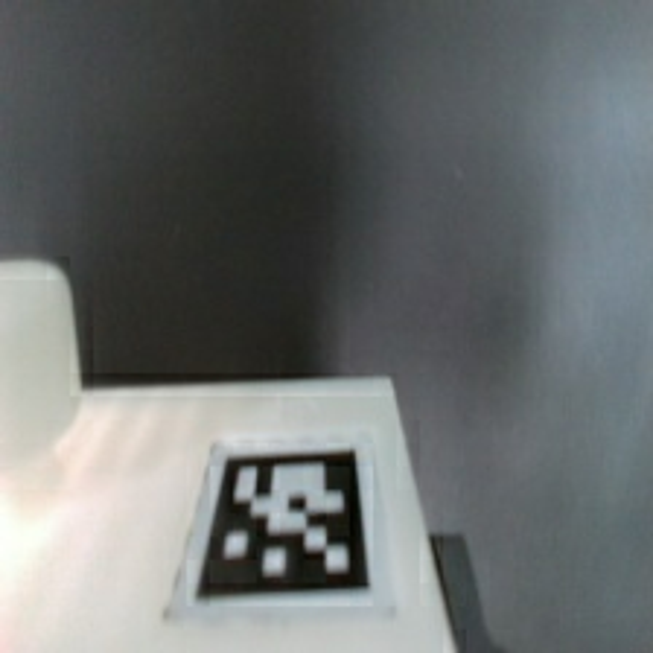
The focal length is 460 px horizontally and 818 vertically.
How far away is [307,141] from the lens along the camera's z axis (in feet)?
0.34

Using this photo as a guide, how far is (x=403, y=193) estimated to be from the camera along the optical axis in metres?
0.10

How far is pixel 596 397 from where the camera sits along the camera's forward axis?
0.11m

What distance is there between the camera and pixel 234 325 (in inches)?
4.32

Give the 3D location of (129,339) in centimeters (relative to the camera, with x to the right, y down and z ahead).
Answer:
(-4.8, 0.2, 11.0)

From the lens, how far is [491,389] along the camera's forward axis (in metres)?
0.11

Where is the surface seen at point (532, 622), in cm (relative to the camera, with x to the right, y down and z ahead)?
(5.4, 4.6, 12.5)

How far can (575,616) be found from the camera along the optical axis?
12.5 cm

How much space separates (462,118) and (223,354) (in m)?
0.06

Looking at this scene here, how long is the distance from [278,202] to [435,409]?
48mm

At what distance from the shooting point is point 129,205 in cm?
10.4

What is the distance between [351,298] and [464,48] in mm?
40

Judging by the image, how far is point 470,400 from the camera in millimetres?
114

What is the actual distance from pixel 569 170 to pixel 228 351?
0.08 metres

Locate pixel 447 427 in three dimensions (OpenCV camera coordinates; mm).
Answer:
(29, 15, 115)

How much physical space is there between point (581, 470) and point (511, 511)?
0.060 feet

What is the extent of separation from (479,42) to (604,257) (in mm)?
42

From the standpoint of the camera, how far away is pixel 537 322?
0.11 metres
